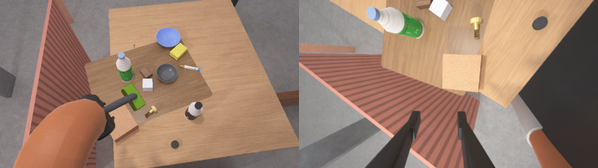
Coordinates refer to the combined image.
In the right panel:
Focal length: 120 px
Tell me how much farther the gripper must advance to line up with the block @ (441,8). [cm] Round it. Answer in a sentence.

Counting only the direction the gripper points, the block @ (441,8) is ahead of the jaw tips by 37 cm.

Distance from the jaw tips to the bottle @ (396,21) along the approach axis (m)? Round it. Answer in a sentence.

The gripper's remaining advance to be level with the bottle @ (396,21) is 0.29 m.

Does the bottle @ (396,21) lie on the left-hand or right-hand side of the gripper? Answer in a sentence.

For alignment with the bottle @ (396,21), the direction of travel is left.

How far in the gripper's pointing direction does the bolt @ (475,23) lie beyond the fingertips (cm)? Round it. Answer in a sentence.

For the fingertips to be even with the bolt @ (475,23), the arm must advance 35 cm.

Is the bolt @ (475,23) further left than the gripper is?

No

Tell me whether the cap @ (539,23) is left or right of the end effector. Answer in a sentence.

Compared with the jaws, the cap @ (539,23) is off to the right.

